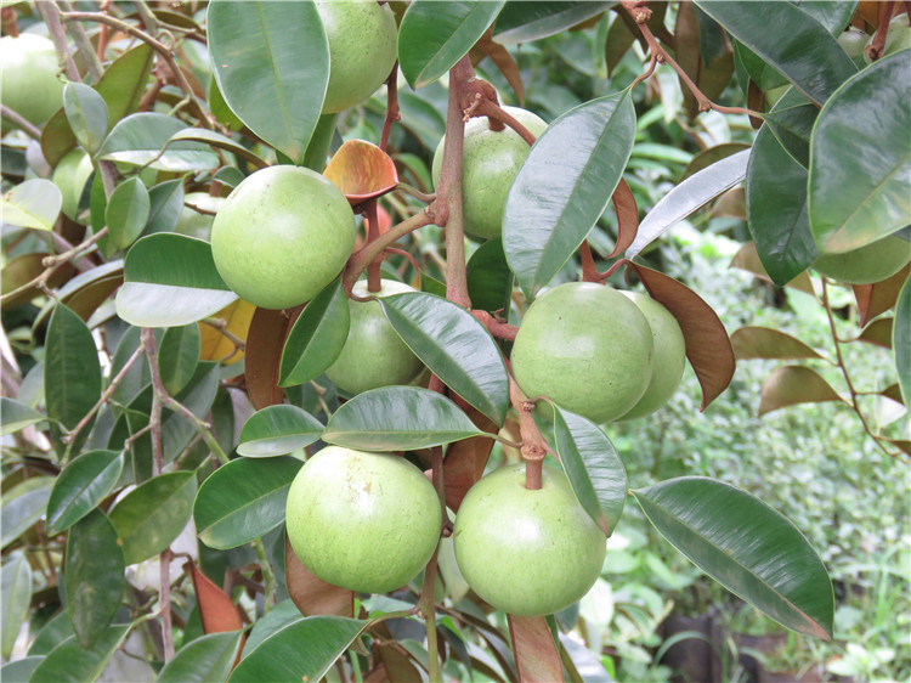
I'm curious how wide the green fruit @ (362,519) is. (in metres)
~0.073 m
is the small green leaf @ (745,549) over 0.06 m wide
No
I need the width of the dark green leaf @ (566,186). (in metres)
~0.041 m
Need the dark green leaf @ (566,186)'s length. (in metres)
~0.098 m
